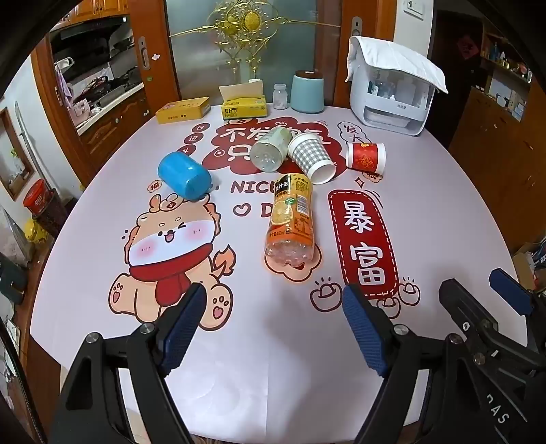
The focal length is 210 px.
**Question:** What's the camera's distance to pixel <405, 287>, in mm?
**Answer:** about 256 millimeters

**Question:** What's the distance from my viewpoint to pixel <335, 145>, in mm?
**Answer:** about 469 millimeters

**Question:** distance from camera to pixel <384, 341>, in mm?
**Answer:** about 64 millimeters

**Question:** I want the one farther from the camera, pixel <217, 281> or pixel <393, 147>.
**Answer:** pixel <393, 147>

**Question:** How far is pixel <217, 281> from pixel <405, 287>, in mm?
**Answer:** about 271 millimeters

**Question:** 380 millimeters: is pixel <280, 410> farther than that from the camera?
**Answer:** no

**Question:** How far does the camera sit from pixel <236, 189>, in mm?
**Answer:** about 375 millimeters

